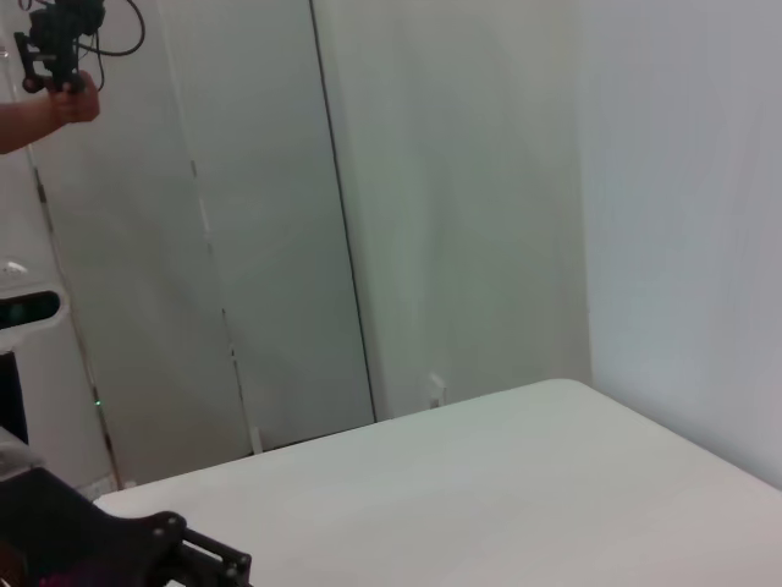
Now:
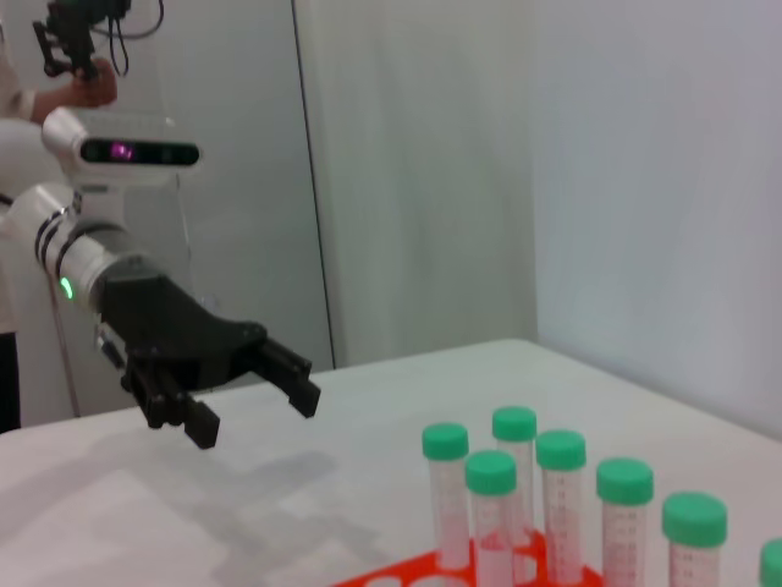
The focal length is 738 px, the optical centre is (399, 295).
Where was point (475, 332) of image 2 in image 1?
[518, 353]
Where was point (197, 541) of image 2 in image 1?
out of view
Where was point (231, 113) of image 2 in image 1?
[249, 94]
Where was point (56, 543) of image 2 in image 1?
out of view
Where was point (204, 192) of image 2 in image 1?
[222, 181]
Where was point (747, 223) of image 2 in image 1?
out of view
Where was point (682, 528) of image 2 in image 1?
out of view
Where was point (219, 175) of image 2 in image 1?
[237, 162]
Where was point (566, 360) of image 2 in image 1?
[630, 416]
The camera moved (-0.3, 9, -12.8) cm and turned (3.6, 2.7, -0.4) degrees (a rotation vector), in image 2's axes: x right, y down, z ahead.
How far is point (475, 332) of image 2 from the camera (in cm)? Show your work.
Match in image 1: (518, 353)
Lens distortion: small
Corrected for the turn = (518, 353) rotated by (-3.6, -2.7, 0.4) degrees = (483, 400)
Disparity in y = 400 - 332 = 68 px
Pixels from centre = 400 - 295 = 105 px
Depth = (focal length · move down - pixels from centre · move ahead) / disparity = (738 · 9 - 105 · (-12.8)) / 68 = (6642 - (-1344)) / 68 = 7986 / 68 = 117.4 cm
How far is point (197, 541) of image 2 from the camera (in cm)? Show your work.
Match in image 1: out of view, so can't triangulate
Depth ≈ 50.6 cm
